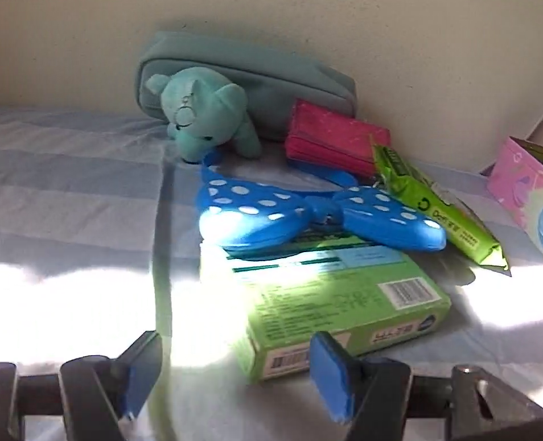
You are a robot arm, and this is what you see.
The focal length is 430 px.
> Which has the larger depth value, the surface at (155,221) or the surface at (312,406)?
the surface at (155,221)
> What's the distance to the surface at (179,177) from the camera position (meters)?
about 0.320 m
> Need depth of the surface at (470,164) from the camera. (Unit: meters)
about 0.478 m
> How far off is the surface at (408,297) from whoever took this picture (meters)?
about 0.207 m
